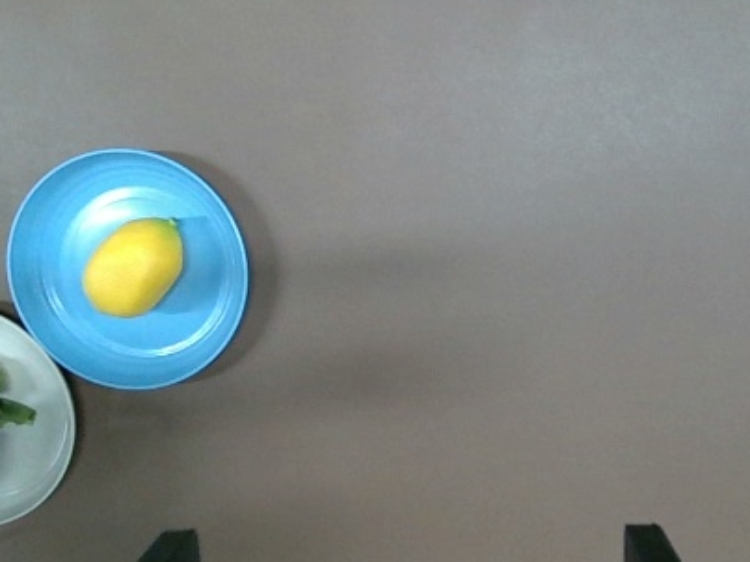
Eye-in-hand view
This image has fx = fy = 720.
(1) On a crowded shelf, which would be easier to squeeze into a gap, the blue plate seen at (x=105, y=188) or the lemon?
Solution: the lemon
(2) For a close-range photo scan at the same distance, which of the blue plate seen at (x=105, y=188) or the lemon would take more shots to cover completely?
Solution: the blue plate
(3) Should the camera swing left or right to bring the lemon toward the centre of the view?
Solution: left
